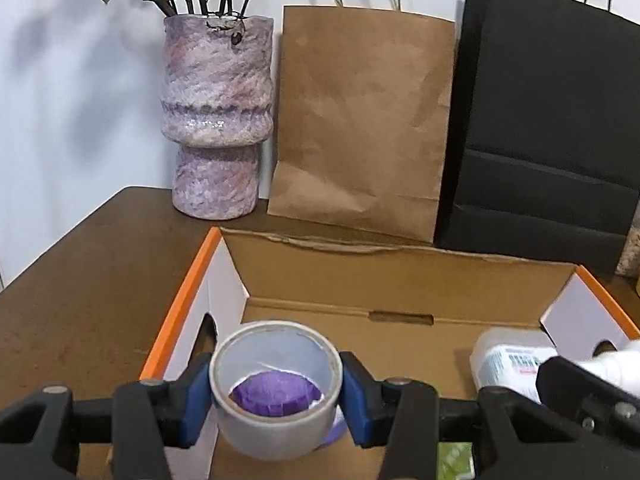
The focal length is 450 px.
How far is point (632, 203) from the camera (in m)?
0.430
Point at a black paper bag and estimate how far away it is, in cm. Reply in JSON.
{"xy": [556, 80], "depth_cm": 39.9}
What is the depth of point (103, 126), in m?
0.635
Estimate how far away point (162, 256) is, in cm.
45.9
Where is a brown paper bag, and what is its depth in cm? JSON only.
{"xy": [364, 80], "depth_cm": 48.9}
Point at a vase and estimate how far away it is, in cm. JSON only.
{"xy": [219, 88], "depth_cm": 45.5}
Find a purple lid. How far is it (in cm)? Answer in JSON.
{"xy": [272, 392], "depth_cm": 14.7}
